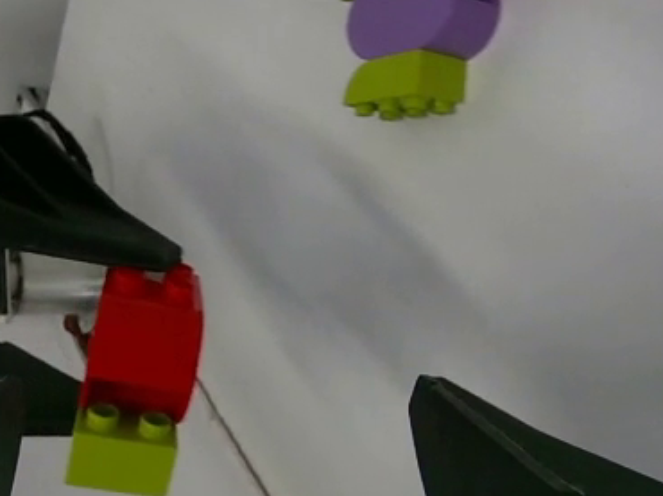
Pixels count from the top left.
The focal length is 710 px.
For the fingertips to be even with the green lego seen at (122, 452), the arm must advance 0.020 m.
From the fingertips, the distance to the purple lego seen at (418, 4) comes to 0.223 m.
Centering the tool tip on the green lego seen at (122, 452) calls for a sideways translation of 0.029 m to the left.
